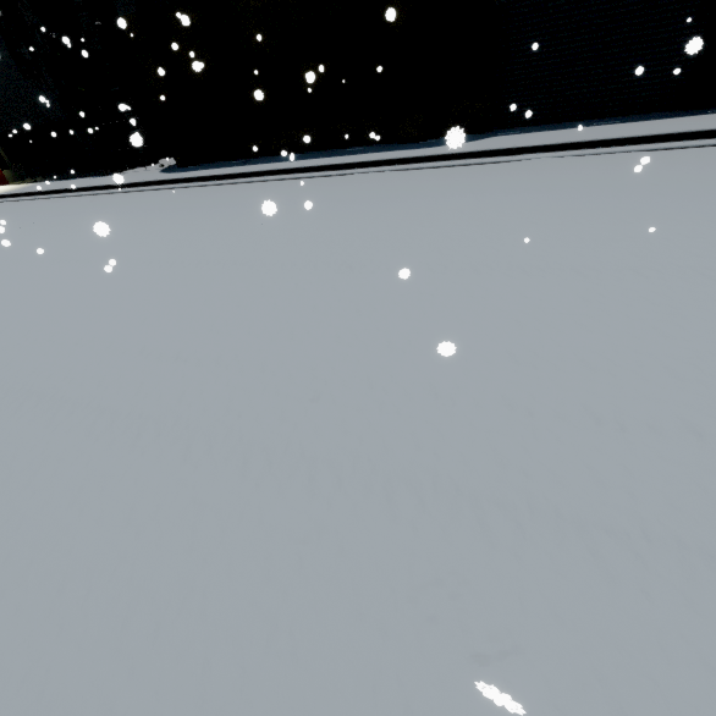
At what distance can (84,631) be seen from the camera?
2.35m

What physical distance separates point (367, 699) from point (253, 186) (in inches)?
533

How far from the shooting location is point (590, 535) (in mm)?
2378

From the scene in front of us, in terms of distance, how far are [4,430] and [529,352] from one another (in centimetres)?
553

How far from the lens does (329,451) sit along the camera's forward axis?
10.6 ft

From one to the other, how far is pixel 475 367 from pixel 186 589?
2.97m

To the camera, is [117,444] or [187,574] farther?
[117,444]

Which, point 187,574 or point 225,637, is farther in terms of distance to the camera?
point 187,574

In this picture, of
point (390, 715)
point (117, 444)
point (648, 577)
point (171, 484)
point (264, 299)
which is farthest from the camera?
point (264, 299)

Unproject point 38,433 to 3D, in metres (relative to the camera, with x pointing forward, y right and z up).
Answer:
(4.02, -3.31, -0.78)

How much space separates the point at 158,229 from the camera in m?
10.2

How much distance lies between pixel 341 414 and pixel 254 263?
4.52 meters

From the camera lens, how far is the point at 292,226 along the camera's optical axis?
855cm

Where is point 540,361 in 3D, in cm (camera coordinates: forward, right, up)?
(377, 176, -3)

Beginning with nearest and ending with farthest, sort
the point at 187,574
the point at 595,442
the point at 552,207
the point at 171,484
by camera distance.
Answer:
the point at 187,574 → the point at 595,442 → the point at 171,484 → the point at 552,207

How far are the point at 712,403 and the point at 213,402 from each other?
4356mm

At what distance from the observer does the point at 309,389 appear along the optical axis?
3925 millimetres

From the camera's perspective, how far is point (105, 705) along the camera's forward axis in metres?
2.02

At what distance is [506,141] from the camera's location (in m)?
11.2

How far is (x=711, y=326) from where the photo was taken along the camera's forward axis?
149 inches

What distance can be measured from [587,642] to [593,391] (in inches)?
78.0

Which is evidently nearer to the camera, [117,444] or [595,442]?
[595,442]

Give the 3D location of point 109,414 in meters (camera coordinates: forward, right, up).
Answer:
(4.08, -2.61, -0.60)
